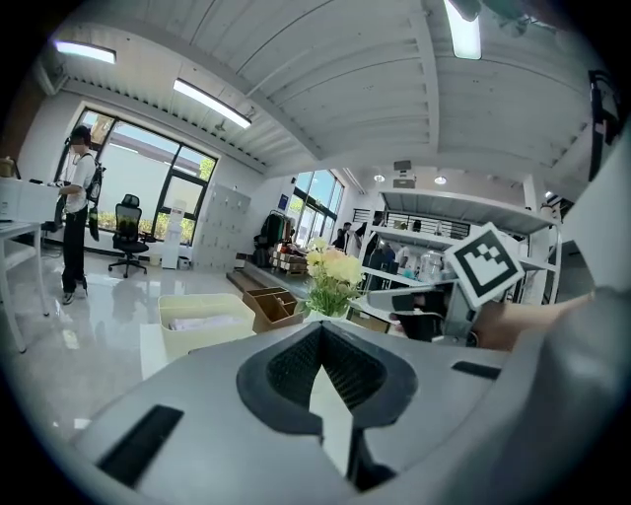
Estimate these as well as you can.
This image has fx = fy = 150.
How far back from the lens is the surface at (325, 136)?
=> 2049 millimeters
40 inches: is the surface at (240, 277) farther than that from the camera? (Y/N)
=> Y
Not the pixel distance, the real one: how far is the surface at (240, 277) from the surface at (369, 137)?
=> 3252 millimeters
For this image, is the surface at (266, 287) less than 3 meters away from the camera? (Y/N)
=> Y
